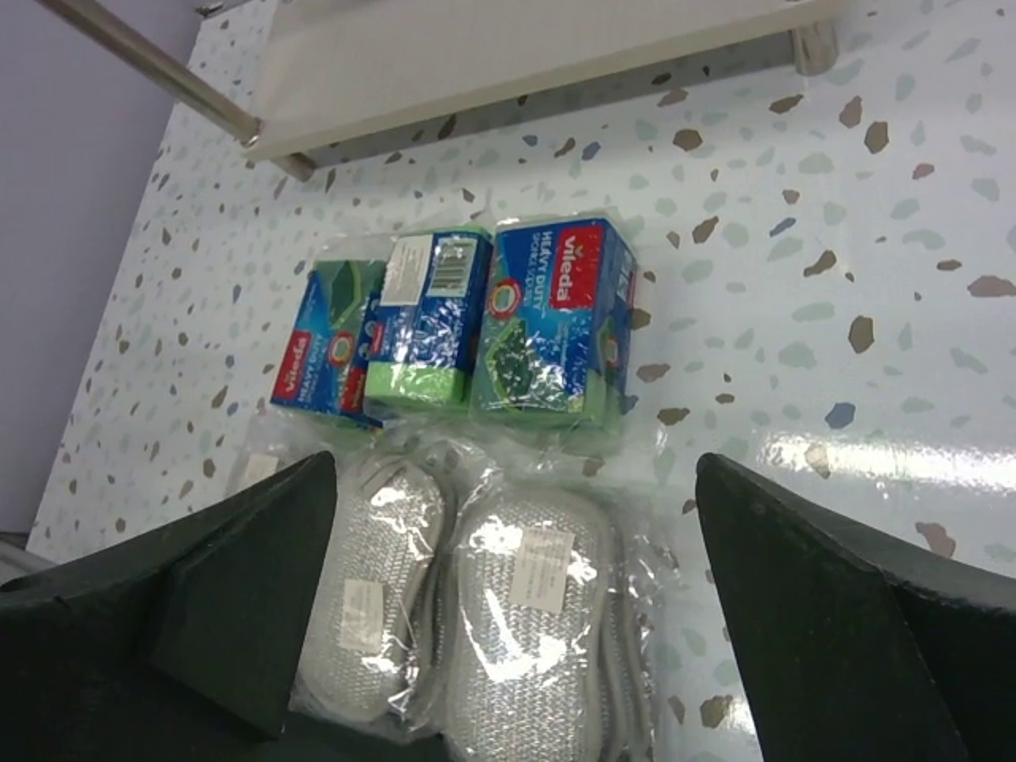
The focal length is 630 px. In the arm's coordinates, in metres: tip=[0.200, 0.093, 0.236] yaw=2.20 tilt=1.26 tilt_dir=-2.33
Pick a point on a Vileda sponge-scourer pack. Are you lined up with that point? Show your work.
Vileda sponge-scourer pack: pixel (551, 364)
Where the gripper would land if lowered vertically: (730, 545)
Gap right in the image ≈ -0.071 m
Gap up in the image ≈ 0.095 m
Image right, in the arm's axes = (cos(yaw), sin(yaw)) = (cos(2.20), sin(2.20)) = (-0.589, 0.808)
Image up, in the arm's axes = (-sin(yaw), cos(yaw)) = (-0.808, -0.589)
Move = gap right * image right + gap up * image up = -0.071 * (-0.589, 0.808) + 0.095 * (-0.808, -0.589) = (-0.035, -0.113) m
Goal = tip + move = (0.200, 0.093) + (-0.035, -0.113) = (0.165, -0.020) m
Length of the move = sqrt((-0.035)^2 + (-0.113)^2) = 0.118 m
Lined up (within 0.02 m)? 0.118 >= 0.02, so no
